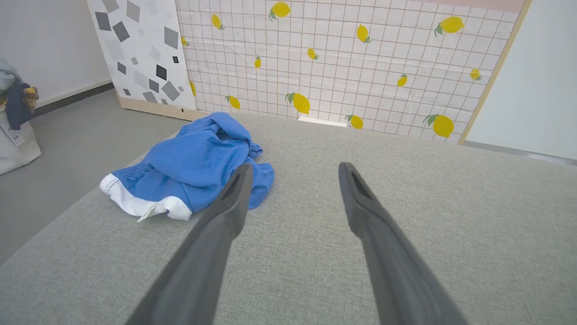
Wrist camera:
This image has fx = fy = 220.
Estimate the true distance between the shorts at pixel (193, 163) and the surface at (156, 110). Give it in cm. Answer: Close to 121.6 centimeters.
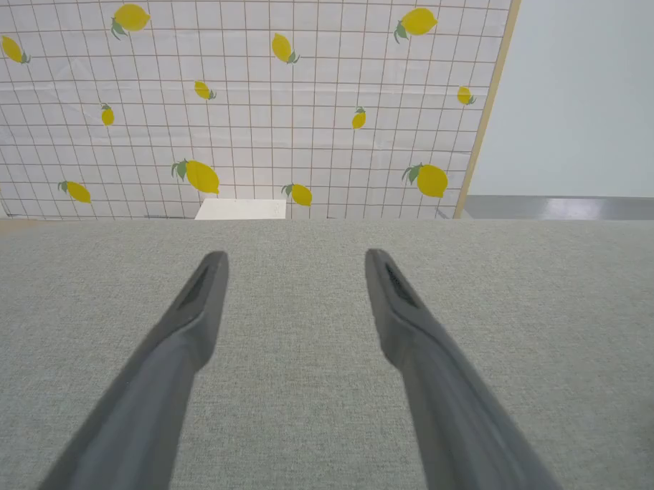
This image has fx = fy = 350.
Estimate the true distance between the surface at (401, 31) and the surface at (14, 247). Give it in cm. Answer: Close to 76.6 centimeters.
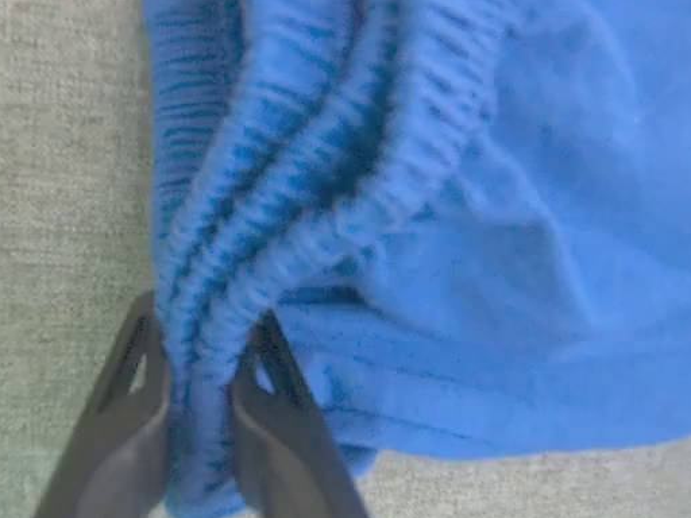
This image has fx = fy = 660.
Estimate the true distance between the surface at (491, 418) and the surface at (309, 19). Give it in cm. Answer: Close to 8.9 centimeters.
